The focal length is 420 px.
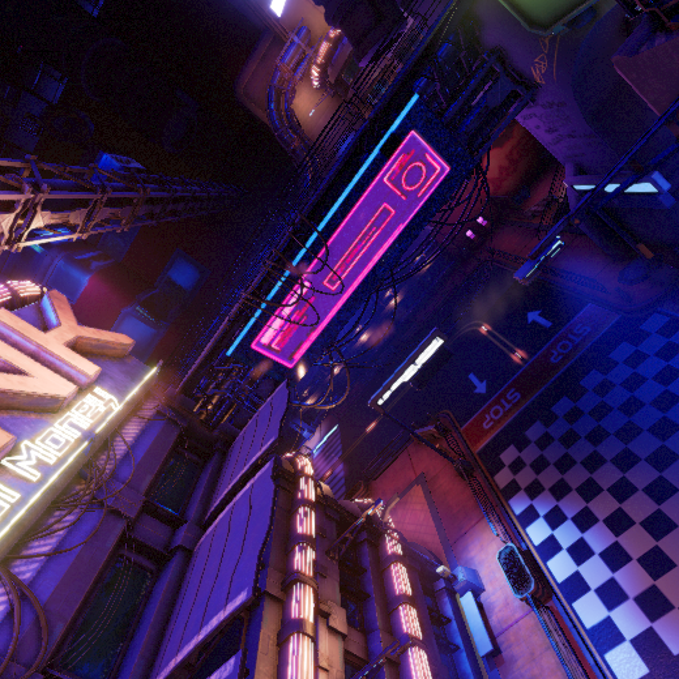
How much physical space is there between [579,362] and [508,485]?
7439mm

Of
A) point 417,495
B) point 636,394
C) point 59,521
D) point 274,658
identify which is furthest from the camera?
point 417,495

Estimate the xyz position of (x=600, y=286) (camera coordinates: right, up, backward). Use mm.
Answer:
(14596, 2941, -24795)

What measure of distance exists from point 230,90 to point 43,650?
7319cm

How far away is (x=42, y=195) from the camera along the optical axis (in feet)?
48.3

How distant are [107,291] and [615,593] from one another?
2001 inches

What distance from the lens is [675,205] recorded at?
64.8 feet

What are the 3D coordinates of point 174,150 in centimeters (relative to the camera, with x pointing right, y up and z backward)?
(-2052, 2321, -5106)

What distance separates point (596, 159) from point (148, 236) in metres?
48.8

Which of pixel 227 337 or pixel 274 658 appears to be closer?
pixel 274 658

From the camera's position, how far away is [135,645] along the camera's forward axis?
9.14 meters

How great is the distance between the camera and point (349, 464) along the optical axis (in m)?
37.1

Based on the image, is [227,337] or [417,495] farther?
[417,495]

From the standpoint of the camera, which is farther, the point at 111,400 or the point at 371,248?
the point at 371,248

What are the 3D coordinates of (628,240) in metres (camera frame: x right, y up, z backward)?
(13.34, 4.54, -20.56)

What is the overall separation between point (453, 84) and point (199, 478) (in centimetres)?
2010

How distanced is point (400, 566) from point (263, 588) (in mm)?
6689

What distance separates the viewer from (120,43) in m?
49.7

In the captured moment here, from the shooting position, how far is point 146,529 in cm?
1185

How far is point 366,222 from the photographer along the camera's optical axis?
19.4 metres

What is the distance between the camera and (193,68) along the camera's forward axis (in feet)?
208

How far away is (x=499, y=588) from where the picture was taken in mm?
17956

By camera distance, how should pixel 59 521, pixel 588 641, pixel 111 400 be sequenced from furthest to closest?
pixel 588 641 → pixel 111 400 → pixel 59 521
